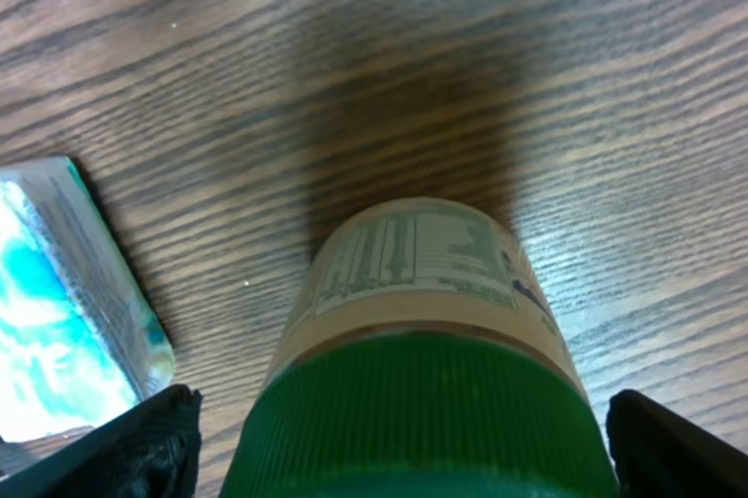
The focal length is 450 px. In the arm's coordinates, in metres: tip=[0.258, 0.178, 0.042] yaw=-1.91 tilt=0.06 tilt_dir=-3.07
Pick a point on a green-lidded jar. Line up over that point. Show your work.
Green-lidded jar: at (421, 403)
Spot straight below the gripper: (412, 285)
Offset right in the image ≈ 0.001 m
Offset up in the image ≈ 0.028 m, after correcting for the viewing angle (in raw pixels, the point is below the landing spot)
Image right, in the arm's axes = (cos(yaw), sin(yaw)) = (cos(-1.91), sin(-1.91)) = (-0.333, -0.943)
Image up, in the arm's axes = (-sin(yaw), cos(yaw)) = (0.943, -0.333)
Move = offset right · image right + offset up · image up = 0.001 · (-0.333, -0.943) + 0.028 · (0.943, -0.333) = (0.026, -0.010) m
New position = tip + move = (0.258, 0.178) + (0.026, -0.010) = (0.284, 0.168) m
Length of the move = √(0.026² + (-0.010)²) = 0.028 m
Lined up to begin with (within 0.02 m)? 0.028 ≥ 0.02, so no
